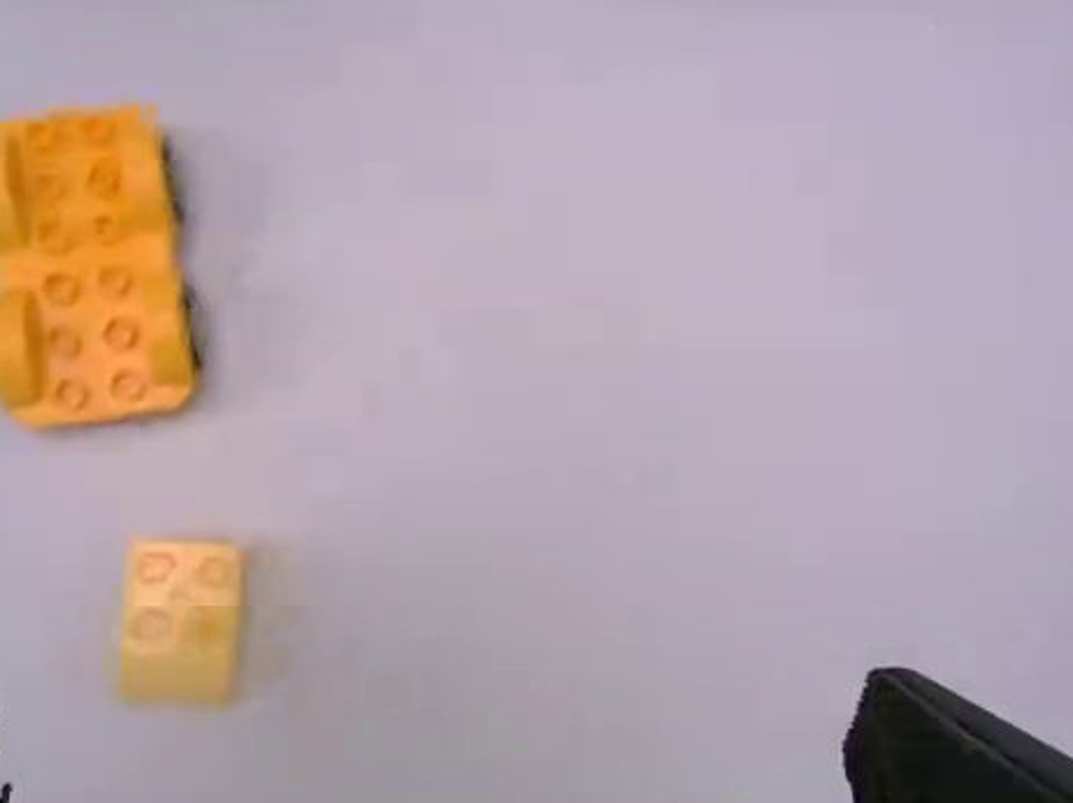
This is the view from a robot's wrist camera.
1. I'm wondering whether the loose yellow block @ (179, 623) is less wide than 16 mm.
Nope.
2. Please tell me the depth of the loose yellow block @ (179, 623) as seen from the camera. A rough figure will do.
I'd say 25 cm.
